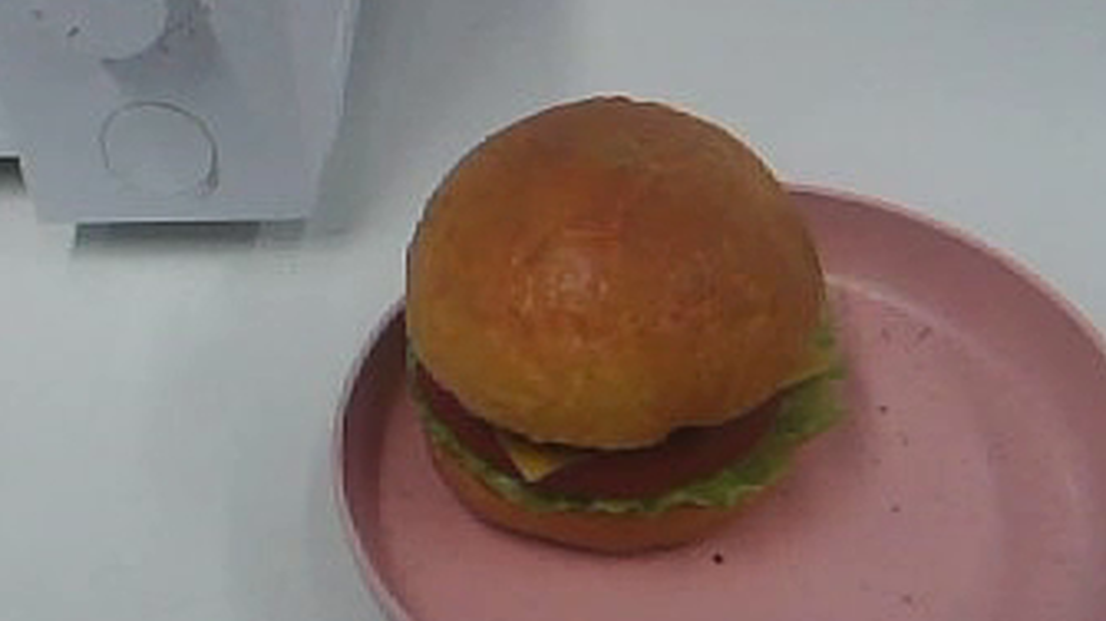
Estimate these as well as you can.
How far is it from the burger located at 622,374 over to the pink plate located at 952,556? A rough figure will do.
~12 cm
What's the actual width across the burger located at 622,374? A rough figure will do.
~10 cm
